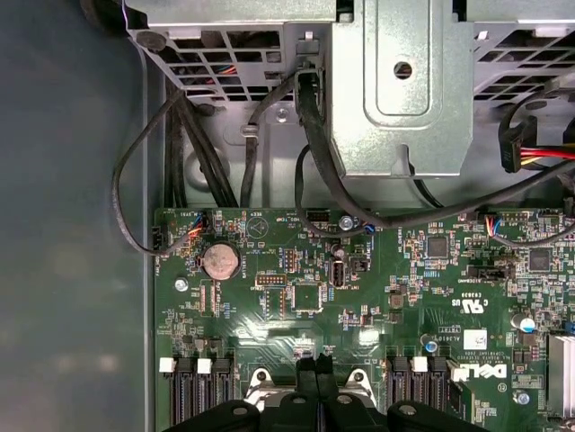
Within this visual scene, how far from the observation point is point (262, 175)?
219mm

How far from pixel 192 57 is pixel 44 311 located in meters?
0.114

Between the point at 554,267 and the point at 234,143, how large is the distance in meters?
0.200

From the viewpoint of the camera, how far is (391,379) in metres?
0.199

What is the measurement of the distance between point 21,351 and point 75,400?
3.9cm

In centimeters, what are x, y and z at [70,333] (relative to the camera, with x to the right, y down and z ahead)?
(-8.3, 4.3, 13.5)

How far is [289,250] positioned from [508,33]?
0.454 feet

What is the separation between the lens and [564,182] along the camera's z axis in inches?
7.78

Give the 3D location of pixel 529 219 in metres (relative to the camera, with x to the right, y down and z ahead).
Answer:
(0.138, -0.001, 0.200)

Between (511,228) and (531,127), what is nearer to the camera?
(531,127)

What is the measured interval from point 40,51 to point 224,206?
115 millimetres

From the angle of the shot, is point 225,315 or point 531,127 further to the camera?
point 225,315

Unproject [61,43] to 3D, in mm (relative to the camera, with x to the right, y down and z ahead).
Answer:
(-84, -66, 131)

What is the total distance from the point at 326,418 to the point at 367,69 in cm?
11.4

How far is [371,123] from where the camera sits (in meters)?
0.120

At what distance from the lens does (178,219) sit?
0.205 meters

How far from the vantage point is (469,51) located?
0.119 metres

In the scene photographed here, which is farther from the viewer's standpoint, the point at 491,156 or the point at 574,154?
the point at 491,156

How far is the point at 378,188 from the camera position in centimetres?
21.6

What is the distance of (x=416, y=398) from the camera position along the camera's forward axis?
19.6 centimetres

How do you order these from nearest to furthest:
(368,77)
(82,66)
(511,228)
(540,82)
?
1. (368,77)
2. (82,66)
3. (540,82)
4. (511,228)

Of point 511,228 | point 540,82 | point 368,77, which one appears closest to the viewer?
point 368,77

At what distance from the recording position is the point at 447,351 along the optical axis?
0.202m
